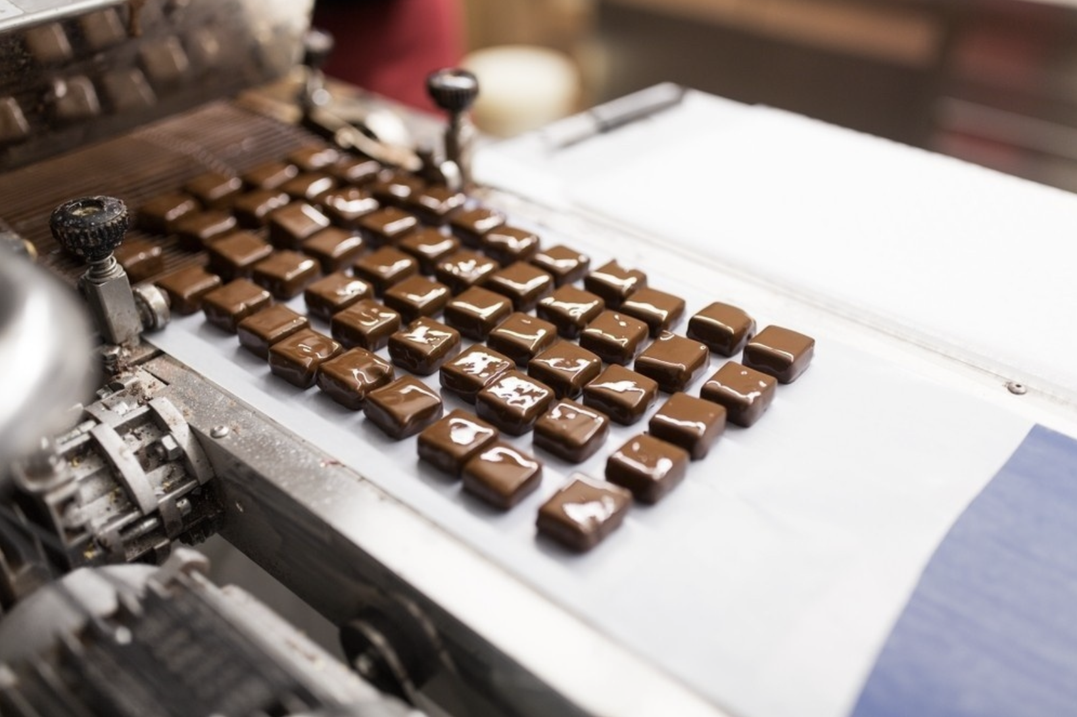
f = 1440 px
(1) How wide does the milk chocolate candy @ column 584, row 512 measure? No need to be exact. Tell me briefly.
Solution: Probably around 2cm.
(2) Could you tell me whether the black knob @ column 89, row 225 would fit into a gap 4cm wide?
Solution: yes
